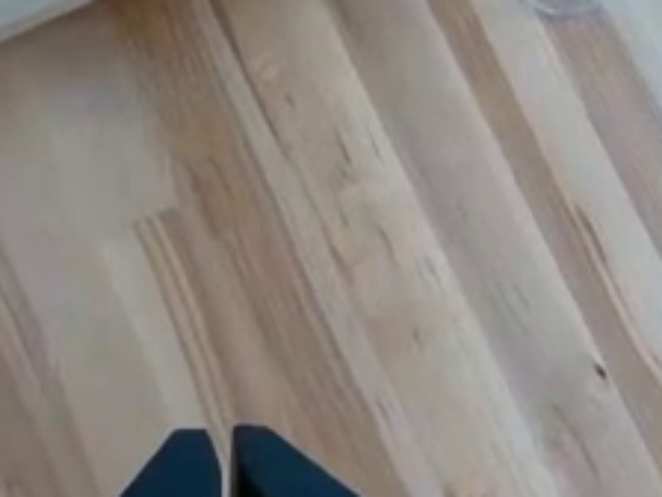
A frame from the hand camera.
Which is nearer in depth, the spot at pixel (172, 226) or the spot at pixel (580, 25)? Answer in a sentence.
From the camera's viewpoint, the closer of the spot at pixel (172, 226) and the spot at pixel (580, 25) is the spot at pixel (172, 226).
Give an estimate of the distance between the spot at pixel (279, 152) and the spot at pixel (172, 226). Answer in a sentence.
Going straight from the spot at pixel (279, 152) to the spot at pixel (172, 226) covers 5.6 cm.
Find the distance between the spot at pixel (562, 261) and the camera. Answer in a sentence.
From the viewpoint of this photo, the spot at pixel (562, 261) is 44.1 cm away.
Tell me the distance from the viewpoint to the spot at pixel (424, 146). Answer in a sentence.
The distance between the lens and the spot at pixel (424, 146) is 43.5 cm.
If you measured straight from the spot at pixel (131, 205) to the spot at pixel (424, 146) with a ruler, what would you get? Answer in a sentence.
The distance separating the spot at pixel (131, 205) and the spot at pixel (424, 146) is roughly 13.0 cm.
